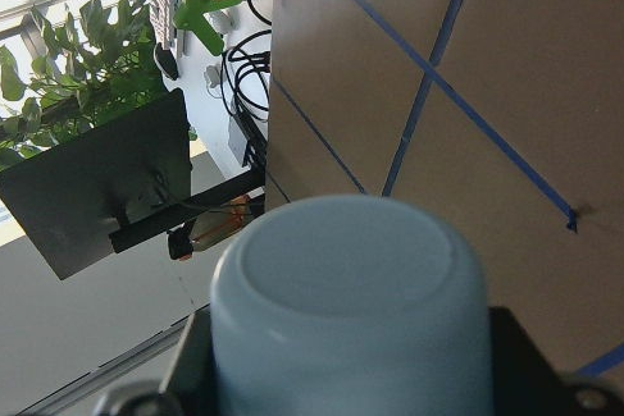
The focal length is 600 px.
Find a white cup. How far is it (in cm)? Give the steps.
Location: (349, 301)
Endpoints: (212, 312), (487, 312)
Apparent size = 487 - 212 = 275 px
Physical size ~ 5.3 cm
Distance from the camera = focal length * physical size / apparent size = 600 * 5.3 / 275 = 11.6 cm
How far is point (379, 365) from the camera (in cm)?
10.1
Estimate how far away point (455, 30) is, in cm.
44.0
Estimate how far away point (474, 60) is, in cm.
43.5
